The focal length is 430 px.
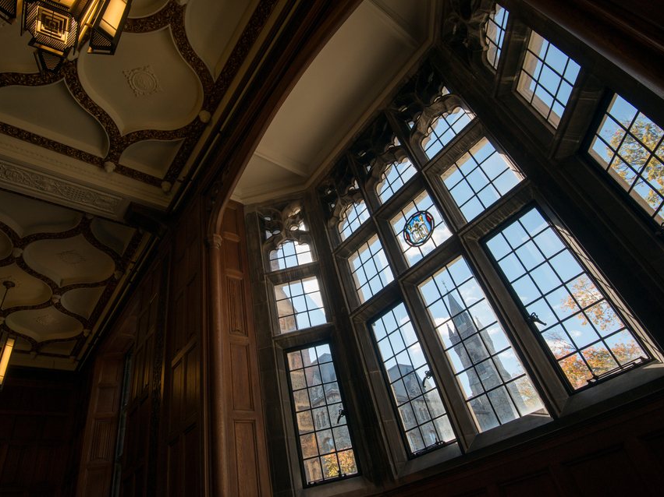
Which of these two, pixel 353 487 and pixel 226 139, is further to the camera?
pixel 226 139

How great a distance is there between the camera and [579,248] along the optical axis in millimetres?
3510

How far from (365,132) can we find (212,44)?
2348 mm

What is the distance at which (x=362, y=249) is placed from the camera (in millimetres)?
5720

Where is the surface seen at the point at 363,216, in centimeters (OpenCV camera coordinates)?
(42, -44, 589)

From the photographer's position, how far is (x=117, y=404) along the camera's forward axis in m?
8.15

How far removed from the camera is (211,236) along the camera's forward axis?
17.5 feet

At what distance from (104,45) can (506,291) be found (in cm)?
361

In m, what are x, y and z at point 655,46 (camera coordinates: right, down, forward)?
(1.13, -0.71, 1.58)

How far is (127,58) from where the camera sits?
479 cm

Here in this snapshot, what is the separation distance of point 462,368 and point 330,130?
12.9 ft

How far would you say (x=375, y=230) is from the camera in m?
5.49

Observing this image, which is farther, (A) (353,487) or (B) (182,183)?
(B) (182,183)

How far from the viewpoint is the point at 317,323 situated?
18.0 ft

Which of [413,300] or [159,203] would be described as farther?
[159,203]

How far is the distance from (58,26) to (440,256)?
3.67 metres

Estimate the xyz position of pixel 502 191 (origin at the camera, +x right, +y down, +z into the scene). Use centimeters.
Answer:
(163, -55, 422)

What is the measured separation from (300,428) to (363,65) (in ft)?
15.2

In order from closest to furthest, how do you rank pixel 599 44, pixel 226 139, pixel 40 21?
pixel 599 44 → pixel 40 21 → pixel 226 139

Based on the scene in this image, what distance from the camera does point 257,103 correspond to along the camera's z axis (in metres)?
4.89

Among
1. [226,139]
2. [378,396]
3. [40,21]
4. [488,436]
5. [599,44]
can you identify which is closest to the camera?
[599,44]

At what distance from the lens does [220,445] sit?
3.89 m

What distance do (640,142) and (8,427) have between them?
1148 cm
